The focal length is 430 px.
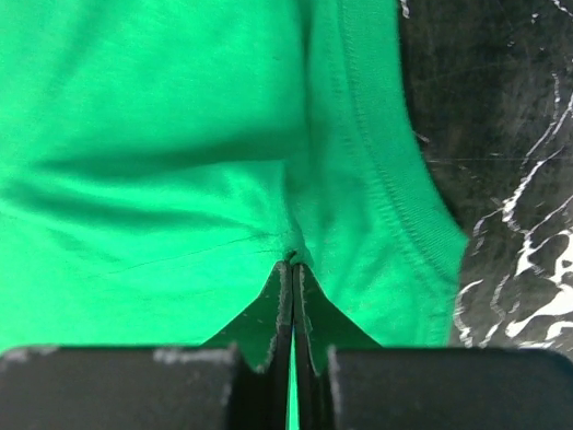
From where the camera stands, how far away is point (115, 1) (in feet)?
0.546

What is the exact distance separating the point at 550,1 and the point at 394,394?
0.497 feet

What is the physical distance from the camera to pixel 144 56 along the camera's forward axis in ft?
0.577

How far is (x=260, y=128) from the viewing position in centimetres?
17.6

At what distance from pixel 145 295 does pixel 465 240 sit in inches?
6.77

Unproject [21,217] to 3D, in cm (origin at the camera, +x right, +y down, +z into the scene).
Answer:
(-14.0, 0.1, 22.8)

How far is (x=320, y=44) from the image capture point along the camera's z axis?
15.5cm

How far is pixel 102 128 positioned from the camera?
0.197 meters

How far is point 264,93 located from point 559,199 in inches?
4.77

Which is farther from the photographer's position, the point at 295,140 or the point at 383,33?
the point at 295,140

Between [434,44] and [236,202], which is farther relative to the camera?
[236,202]

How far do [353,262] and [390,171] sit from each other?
44 mm

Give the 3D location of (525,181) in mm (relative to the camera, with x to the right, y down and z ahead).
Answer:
(91, -13, 161)

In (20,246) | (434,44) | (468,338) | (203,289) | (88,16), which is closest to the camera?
(434,44)

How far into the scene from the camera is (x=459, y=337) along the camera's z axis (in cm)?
20.1

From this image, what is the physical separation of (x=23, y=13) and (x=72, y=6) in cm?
2.6

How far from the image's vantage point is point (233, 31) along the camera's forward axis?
160 millimetres

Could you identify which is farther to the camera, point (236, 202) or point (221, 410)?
point (236, 202)

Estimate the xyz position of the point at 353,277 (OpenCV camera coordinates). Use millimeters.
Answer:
(30, 28, 191)

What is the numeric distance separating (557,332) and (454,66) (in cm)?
12.6

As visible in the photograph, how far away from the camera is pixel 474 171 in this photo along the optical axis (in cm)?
16.4

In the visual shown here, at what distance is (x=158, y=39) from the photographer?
0.171m

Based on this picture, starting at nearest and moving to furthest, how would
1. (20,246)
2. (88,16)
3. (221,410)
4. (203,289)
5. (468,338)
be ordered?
(221,410)
(88,16)
(468,338)
(203,289)
(20,246)
